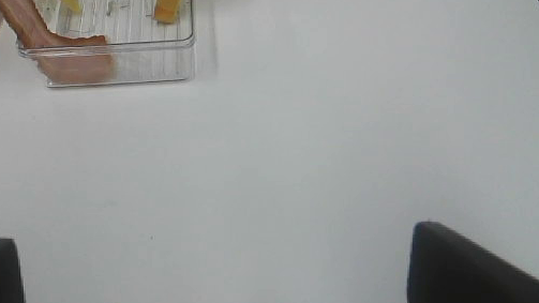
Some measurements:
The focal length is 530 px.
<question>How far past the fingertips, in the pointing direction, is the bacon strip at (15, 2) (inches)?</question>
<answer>The bacon strip at (15, 2): 11.8 in.</answer>
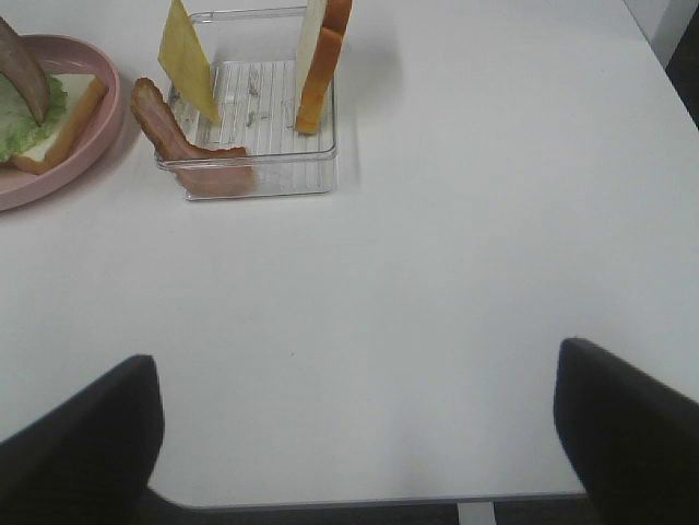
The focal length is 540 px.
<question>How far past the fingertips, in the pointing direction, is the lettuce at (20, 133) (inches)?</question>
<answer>The lettuce at (20, 133): 13.8 in.</answer>
